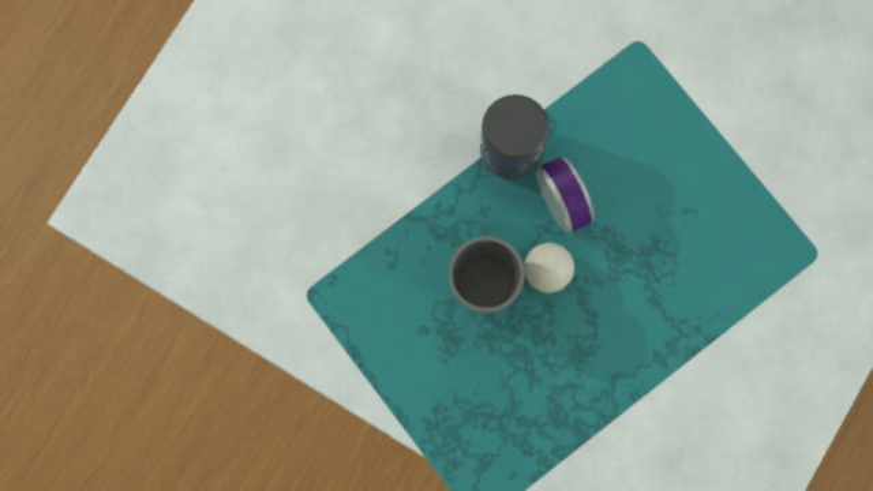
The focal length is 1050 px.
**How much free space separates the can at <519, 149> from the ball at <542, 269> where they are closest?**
0.09 m

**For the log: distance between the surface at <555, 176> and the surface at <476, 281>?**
0.16 m

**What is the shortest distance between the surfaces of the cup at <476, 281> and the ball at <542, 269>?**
0.01 m

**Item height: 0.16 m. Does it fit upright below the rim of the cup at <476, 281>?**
no

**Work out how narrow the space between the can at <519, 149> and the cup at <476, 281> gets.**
0.09 m

